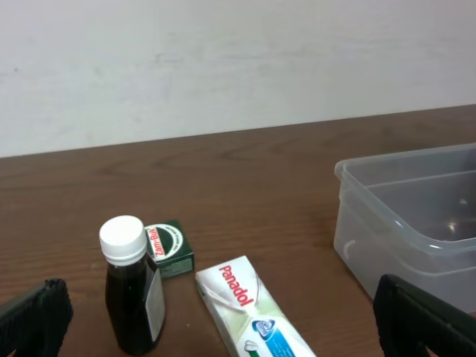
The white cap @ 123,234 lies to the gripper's left.
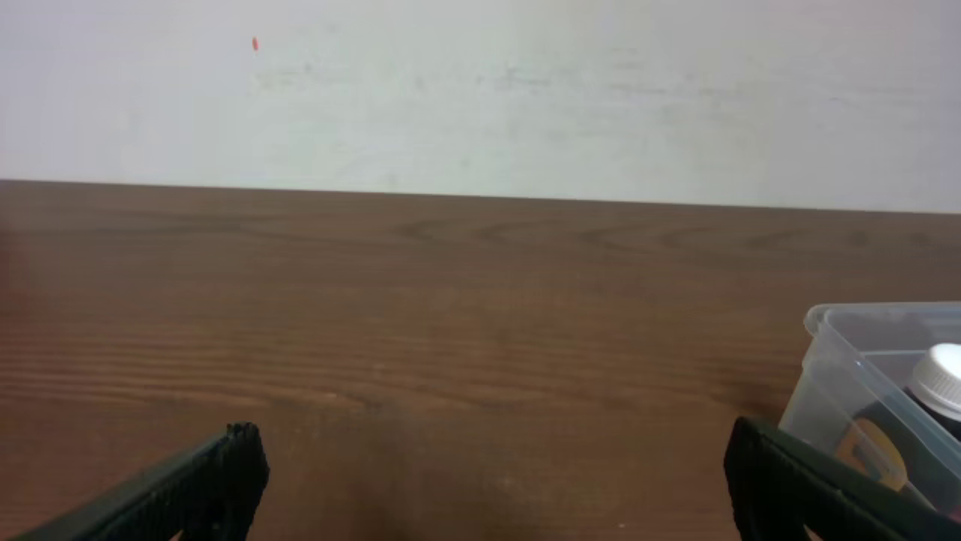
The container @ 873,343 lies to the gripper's right.
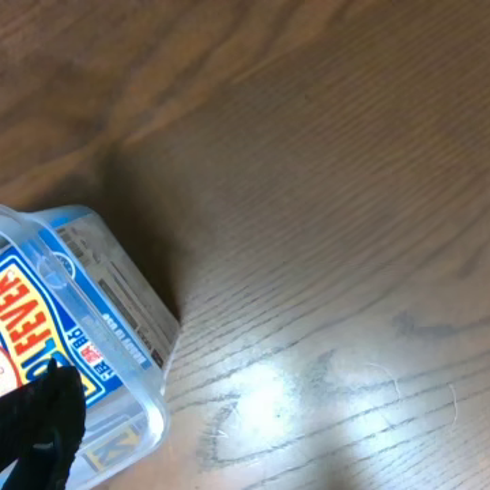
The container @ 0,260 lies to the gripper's left.
